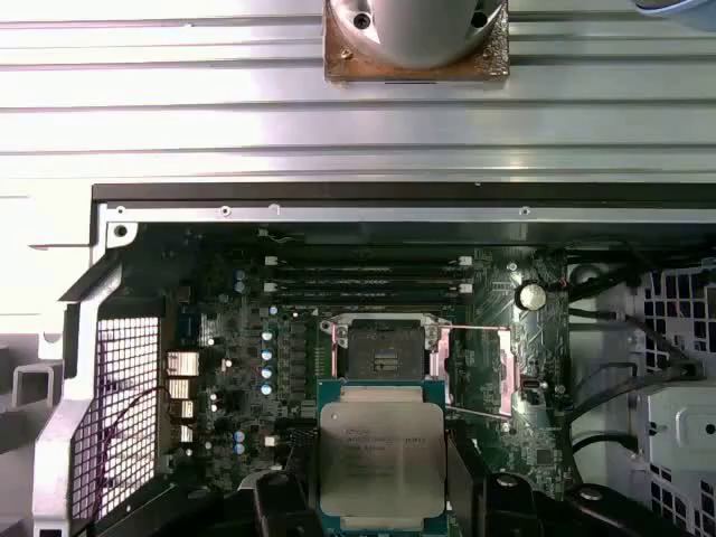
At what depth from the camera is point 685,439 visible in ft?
0.846

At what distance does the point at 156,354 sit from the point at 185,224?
14.0 centimetres

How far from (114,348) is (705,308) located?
14.66 inches

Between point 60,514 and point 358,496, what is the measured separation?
0.483 ft

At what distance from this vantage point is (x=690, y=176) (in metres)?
0.361

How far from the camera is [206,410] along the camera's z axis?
34.3 centimetres

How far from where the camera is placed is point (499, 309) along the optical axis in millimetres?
347

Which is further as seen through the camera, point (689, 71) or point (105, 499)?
point (689, 71)

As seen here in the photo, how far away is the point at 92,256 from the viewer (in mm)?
207

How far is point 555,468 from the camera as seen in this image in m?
0.338

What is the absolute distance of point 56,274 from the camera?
20.8cm

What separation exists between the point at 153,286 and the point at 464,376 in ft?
0.761

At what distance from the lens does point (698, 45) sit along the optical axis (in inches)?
14.61

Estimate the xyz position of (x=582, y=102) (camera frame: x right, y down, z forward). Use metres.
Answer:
(0.193, -0.145, 0.374)

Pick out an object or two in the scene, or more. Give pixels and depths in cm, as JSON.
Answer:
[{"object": "cpu cover", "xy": [478, 364], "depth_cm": 34.4}, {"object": "thin locking lever", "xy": [482, 413], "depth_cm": 34.0}]

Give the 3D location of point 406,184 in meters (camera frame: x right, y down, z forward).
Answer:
(0.023, -0.041, 0.204)

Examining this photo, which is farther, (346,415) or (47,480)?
(47,480)

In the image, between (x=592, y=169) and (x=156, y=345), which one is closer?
(x=156, y=345)
